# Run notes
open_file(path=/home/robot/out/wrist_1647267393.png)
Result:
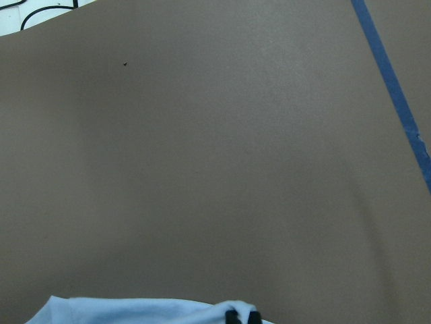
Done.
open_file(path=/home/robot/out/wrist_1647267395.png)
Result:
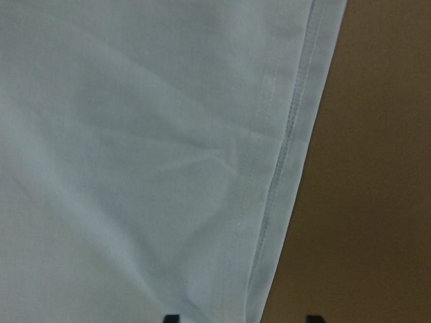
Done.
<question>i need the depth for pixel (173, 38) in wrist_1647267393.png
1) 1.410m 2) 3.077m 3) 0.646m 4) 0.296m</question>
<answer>4)</answer>
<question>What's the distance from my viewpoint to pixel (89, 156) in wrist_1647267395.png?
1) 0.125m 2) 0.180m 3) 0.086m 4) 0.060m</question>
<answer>2)</answer>
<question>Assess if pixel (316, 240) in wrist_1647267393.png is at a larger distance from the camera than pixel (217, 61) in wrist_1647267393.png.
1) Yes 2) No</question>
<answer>2)</answer>
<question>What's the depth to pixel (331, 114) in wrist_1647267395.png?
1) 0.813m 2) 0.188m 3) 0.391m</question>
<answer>2)</answer>
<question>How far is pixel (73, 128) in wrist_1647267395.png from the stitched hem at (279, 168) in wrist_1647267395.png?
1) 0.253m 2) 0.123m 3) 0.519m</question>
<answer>2)</answer>
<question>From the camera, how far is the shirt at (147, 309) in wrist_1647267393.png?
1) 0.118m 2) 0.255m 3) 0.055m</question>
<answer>2)</answer>
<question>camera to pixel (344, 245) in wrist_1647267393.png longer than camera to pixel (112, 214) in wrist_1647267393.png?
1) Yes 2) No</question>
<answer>2)</answer>
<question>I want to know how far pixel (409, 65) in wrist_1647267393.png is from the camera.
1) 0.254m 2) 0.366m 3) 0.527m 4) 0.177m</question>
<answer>1)</answer>
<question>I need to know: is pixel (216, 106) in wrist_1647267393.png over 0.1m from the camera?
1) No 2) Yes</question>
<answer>2)</answer>
